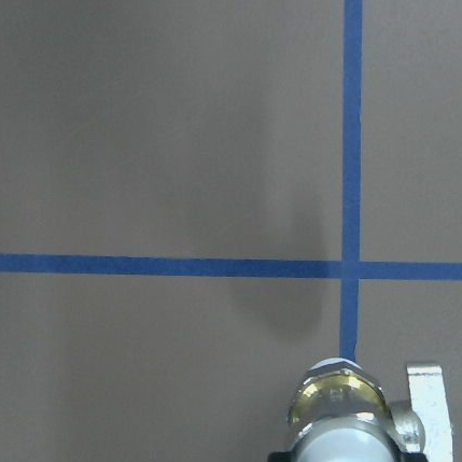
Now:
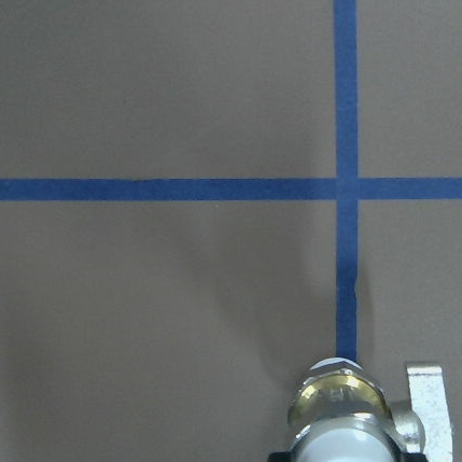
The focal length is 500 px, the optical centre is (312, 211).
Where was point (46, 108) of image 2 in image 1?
[107, 199]
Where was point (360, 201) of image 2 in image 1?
[360, 280]
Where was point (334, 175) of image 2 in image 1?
[340, 258]
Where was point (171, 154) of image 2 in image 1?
[208, 238]
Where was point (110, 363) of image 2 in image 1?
[147, 412]
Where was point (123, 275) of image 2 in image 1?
[162, 337]
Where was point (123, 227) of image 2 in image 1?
[164, 297]
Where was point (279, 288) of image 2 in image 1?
[292, 350]
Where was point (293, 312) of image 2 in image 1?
[303, 371]
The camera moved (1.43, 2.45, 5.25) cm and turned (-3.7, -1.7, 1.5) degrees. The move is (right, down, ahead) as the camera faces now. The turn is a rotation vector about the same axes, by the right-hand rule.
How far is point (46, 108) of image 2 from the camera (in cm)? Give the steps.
In image 1: (107, 199)
Lens distortion: small
With the camera's turn undone = (107, 199) rotated by (3.7, 1.7, -1.5) degrees = (123, 172)
Parallax in x = 123 - 46 = 77 px
Pixels from centre = 123 - 312 = -189 px
Depth = (focal length * move right - pixels from centre * move ahead) / parallax = (500 * 1.43 - (-189) * 5.25) / 77 = (715 - (-992.25)) / 77 = 1707.25 / 77 = 22.2 cm
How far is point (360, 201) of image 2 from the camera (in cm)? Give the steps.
In image 1: (360, 280)
Lens distortion: small
With the camera's turn undone = (360, 280) rotated by (3.7, 1.7, -1.5) degrees = (376, 246)
Parallax in y = 246 - 201 = 45 px
Pixels from centre = 246 - 211 = 35 px
Depth = (focal length * move down - pixels from centre * move ahead) / parallax = (500 * 2.45 - 35 * 5.25) / 45 = (1225 - 183.75) / 45 = 1041.25 / 45 = 23.1 cm
